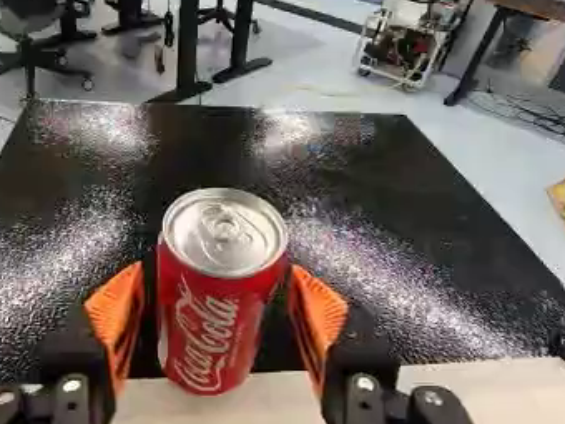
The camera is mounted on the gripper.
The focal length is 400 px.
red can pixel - [221, 318]
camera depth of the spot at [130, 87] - 2.252 m
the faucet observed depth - faucet not visible
